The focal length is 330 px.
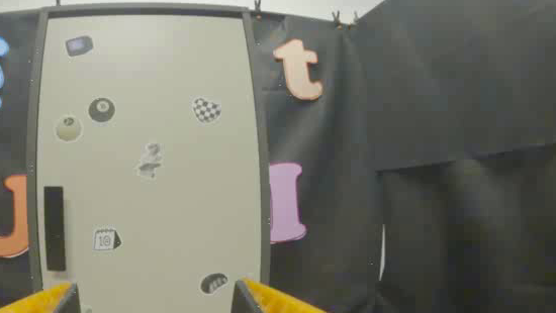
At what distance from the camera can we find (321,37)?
141.2 centimetres

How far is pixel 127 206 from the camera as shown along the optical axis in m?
0.44

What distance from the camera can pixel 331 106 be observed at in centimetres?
135.7

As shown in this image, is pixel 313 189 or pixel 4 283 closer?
pixel 4 283

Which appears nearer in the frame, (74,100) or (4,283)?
(74,100)

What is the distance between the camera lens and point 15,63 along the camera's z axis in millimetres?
850

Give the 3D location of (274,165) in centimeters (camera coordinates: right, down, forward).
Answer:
(-1.2, 3.6, 125.2)

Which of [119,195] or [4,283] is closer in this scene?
[119,195]

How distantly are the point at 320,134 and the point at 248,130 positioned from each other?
0.83 meters

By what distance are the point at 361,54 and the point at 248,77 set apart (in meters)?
0.91

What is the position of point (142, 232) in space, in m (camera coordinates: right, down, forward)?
(-0.193, 0.130, 0.441)

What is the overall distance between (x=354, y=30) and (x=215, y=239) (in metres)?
1.18

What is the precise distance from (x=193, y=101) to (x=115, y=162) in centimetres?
16.3

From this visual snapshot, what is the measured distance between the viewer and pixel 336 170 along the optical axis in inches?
52.12

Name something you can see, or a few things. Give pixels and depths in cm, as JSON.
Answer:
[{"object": "tall pale shoe cabinet", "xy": [151, 202], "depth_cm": 45.3}, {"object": "dark vertical handle", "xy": [55, 228], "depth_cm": 37.8}]

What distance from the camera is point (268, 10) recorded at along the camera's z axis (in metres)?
1.49

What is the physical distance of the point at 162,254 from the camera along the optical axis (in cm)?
44.9

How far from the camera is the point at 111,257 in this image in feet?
1.37
